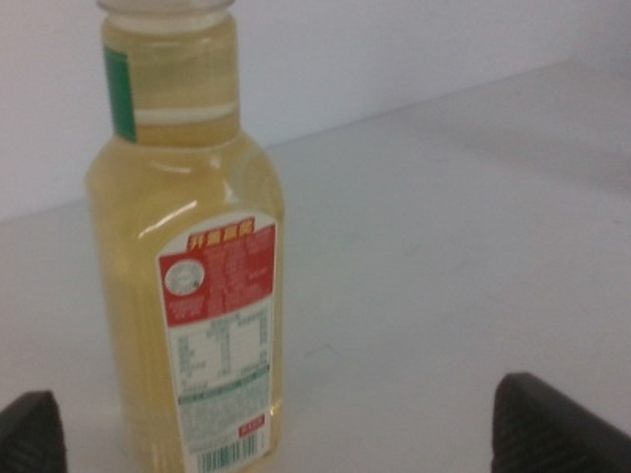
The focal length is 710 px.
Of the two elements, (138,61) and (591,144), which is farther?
(591,144)

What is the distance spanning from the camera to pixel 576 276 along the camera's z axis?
430 millimetres

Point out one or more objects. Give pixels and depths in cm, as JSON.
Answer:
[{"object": "bottle", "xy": [190, 285], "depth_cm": 23.0}]

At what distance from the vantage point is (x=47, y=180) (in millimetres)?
474

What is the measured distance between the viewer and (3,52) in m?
0.419

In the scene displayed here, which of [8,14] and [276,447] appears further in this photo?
[8,14]

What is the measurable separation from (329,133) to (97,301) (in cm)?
27.0

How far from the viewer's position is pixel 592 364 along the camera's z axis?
1.194ft

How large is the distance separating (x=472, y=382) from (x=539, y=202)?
0.654ft

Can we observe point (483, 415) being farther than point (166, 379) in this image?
Yes

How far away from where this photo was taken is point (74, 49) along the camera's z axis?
0.442 m

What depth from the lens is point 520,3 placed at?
654mm

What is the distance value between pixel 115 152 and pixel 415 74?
1.445 feet

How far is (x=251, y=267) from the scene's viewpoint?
0.237 m

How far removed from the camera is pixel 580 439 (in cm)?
9.5

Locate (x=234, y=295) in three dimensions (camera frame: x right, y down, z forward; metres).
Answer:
(-0.028, 0.020, 0.240)

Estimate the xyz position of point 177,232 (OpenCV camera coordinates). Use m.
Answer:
(-0.043, -0.001, 0.219)
